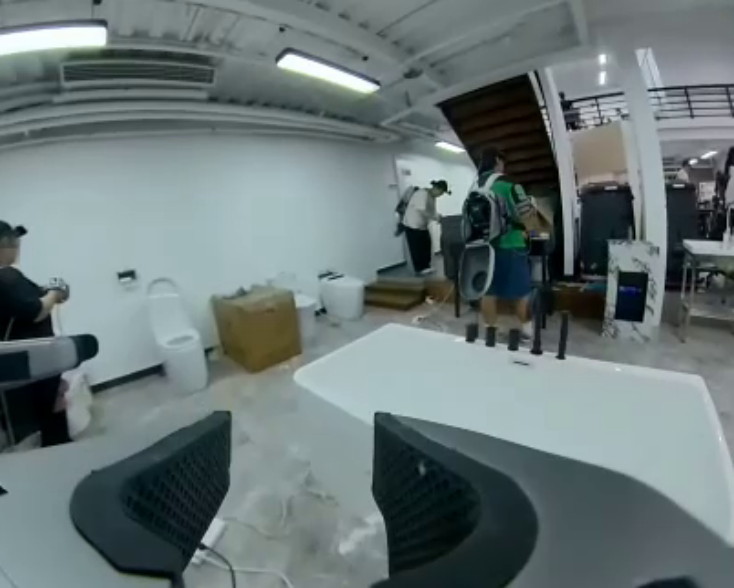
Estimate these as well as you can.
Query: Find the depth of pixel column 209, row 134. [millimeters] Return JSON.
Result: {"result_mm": 2460}
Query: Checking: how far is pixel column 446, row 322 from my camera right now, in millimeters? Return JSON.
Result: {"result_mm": 3198}
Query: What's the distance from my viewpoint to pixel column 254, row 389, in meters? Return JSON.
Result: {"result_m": 2.001}
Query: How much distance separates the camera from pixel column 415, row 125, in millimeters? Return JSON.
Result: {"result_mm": 4057}
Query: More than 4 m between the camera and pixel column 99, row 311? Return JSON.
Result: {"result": false}
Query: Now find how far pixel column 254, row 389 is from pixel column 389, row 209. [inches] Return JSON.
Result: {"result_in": 156.5}
